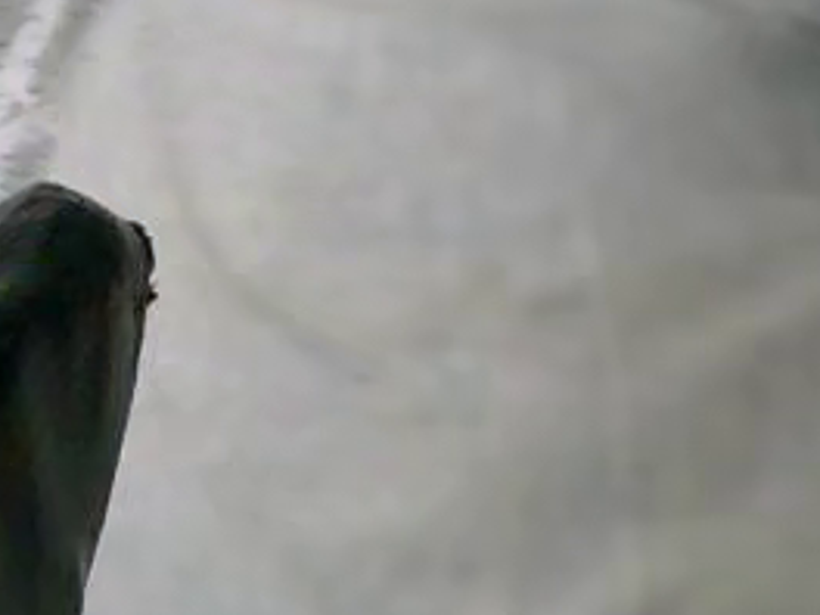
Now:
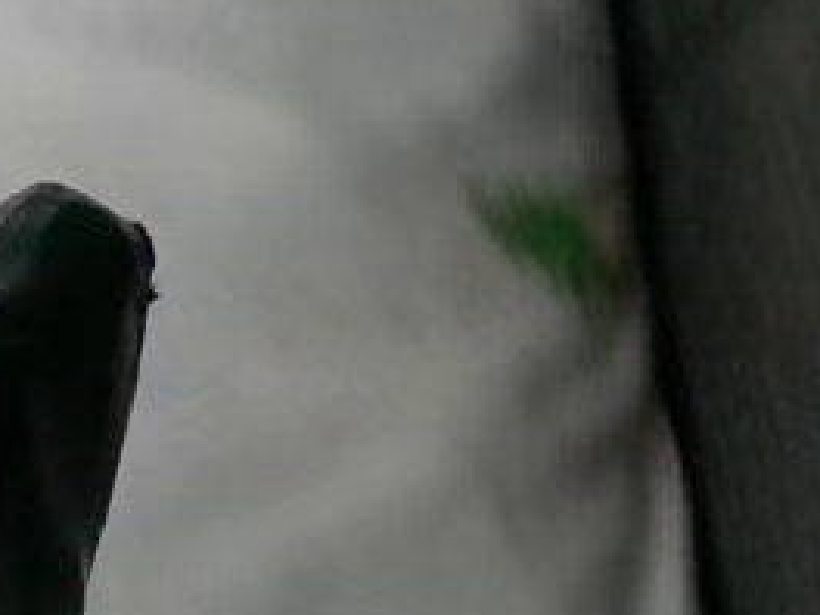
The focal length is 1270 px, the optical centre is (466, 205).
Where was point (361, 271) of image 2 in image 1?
[761, 135]
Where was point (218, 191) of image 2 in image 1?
[637, 63]
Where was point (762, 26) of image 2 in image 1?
out of view
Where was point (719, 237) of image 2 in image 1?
out of view
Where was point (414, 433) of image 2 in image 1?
out of view
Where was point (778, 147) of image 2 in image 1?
out of view
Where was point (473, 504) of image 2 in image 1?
out of view
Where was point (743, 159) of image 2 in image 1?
out of view
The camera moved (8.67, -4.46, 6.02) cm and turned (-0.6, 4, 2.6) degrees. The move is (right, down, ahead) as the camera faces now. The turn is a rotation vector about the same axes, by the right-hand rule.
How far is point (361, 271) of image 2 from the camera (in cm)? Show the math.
Match in image 1: (761, 135)
Lens distortion: small
With the camera's turn undone = (761, 135) rotated by (0.6, -4, -2.6) degrees = (665, 112)
Disparity in x = 665 - 361 = 304 px
Pixels from centre = 665 - 466 = 199 px
Depth = (focal length * move right - pixels from centre * move ahead) / disparity = (1270 * 8.67 - 199 * 6.02) / 304 = (11010.9 - 1197.98) / 304 = 9812.92 / 304 = 32.3 cm
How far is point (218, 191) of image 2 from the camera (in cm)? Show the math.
Match in image 1: (637, 63)
Lens distortion: small
With the camera's turn undone = (637, 63) rotated by (0.6, -4, -2.6) degrees = (541, 45)
Disparity in x = 541 - 218 = 323 px
Pixels from centre = 541 - 466 = 75 px
Depth = (focal length * move right - pixels from centre * move ahead) / disparity = (1270 * 8.67 - 75 * 6.02) / 323 = (11010.9 - 451.5) / 323 = 10559.4 / 323 = 32.7 cm
